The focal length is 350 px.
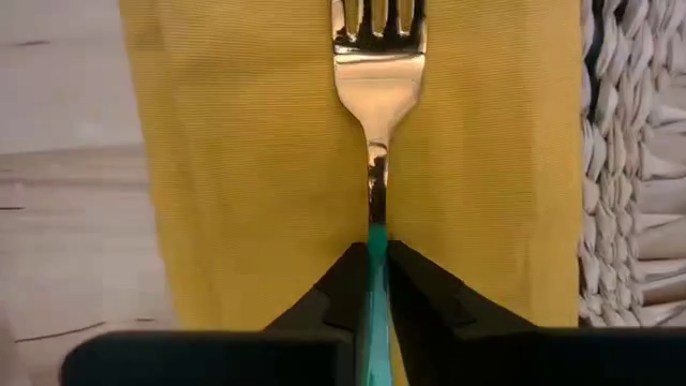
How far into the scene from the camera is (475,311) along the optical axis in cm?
6.2

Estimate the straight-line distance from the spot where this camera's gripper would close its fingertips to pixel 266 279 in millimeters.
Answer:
37

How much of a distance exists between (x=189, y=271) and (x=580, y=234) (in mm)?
132

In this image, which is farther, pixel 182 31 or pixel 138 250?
pixel 138 250

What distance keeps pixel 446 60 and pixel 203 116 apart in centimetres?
7.0

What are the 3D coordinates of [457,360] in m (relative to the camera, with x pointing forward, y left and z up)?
(0.055, -0.018, -0.026)

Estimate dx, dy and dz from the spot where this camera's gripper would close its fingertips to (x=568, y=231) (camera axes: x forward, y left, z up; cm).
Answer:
(0.5, -6.4, 0.8)

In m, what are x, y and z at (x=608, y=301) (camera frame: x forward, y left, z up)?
(0.124, -0.094, -0.038)

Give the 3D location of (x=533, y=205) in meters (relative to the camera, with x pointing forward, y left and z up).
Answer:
(0.109, -0.059, -0.003)

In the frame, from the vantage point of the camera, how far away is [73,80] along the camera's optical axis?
105 mm

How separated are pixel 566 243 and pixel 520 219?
21 mm

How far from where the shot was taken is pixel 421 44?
9.0 cm

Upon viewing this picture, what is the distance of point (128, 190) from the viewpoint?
0.114m

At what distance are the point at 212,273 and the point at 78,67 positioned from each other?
7.5cm

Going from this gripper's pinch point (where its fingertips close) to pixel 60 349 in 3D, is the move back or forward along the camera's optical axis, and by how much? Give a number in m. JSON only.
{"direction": "forward", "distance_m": 0.021}

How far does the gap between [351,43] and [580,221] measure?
0.094 m

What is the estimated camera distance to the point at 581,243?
117 millimetres

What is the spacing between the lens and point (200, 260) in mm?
115

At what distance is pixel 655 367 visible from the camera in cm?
3.5

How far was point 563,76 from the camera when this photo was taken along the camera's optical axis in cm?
10.2

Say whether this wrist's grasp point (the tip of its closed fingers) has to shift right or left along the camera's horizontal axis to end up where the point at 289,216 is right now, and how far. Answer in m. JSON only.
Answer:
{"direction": "left", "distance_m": 0.027}

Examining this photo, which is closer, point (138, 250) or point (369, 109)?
point (369, 109)

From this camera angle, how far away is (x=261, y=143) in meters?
0.101

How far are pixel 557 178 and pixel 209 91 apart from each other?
107 millimetres
